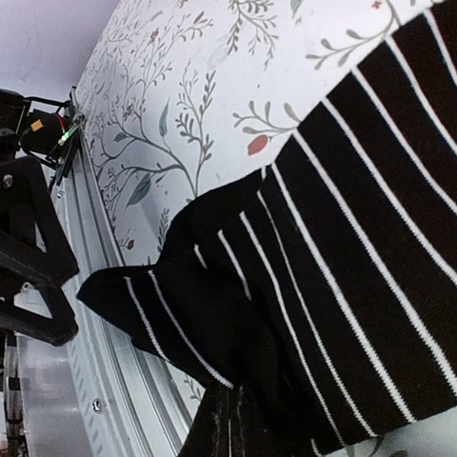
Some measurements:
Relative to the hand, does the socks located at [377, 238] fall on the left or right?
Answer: right
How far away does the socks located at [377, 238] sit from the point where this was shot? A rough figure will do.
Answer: 0.07 metres
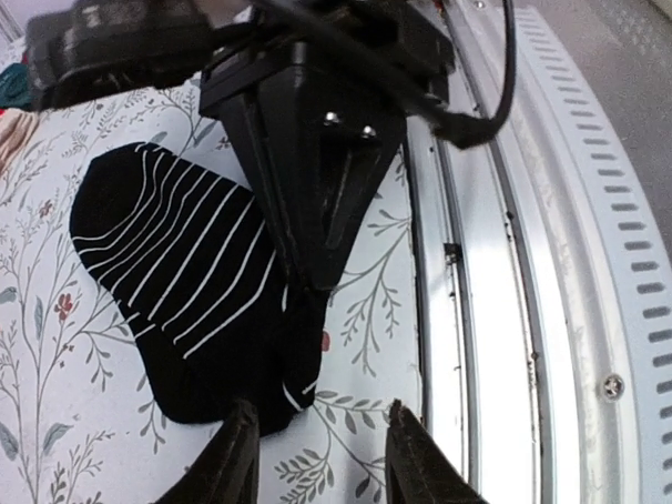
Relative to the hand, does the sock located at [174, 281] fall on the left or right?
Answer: left
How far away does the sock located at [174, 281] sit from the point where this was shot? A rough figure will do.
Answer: 0.16 metres
